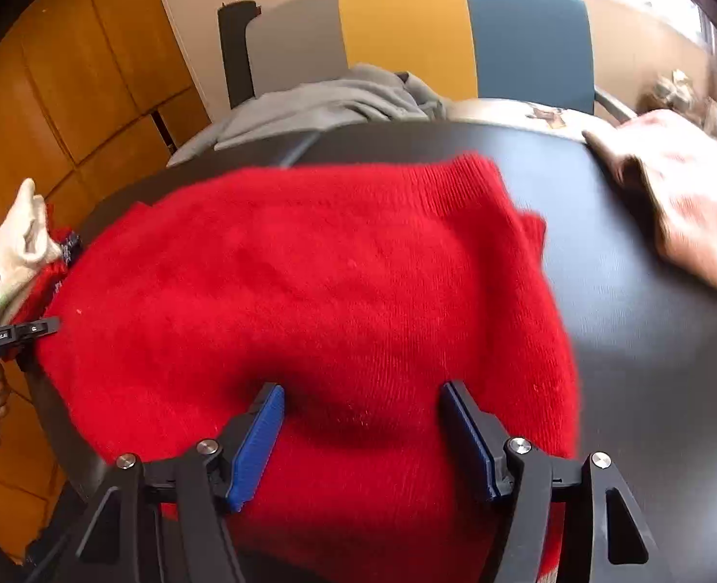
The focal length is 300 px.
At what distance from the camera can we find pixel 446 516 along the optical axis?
0.08 metres

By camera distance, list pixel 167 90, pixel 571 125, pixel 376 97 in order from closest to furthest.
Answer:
1. pixel 571 125
2. pixel 376 97
3. pixel 167 90

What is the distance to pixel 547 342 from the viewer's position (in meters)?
0.10

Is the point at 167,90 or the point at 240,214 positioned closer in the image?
the point at 240,214

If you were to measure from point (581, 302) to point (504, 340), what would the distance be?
0.328 feet

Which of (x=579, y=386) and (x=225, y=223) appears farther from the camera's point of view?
(x=225, y=223)

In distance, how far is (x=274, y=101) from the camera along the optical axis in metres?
0.74

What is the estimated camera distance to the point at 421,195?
0.17m

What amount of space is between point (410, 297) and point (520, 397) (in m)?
0.06

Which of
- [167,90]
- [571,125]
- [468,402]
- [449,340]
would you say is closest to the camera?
[468,402]

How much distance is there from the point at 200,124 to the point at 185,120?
0.355ft

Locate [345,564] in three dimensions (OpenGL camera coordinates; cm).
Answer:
(-0.5, -10.0, -7.6)

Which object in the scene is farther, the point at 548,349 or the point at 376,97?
the point at 376,97

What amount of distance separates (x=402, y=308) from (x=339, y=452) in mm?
64

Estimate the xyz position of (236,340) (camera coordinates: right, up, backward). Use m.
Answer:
(-0.055, -0.022, -0.127)

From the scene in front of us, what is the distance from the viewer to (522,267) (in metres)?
0.12

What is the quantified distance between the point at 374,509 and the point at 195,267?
0.524 feet

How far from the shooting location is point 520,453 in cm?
6.4

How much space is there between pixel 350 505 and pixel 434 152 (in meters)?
0.34

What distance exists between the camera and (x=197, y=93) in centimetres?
113.2

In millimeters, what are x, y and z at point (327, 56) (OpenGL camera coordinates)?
(-100, 759, -742)

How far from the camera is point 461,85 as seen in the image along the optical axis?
0.70 m

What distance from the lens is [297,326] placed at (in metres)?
0.12
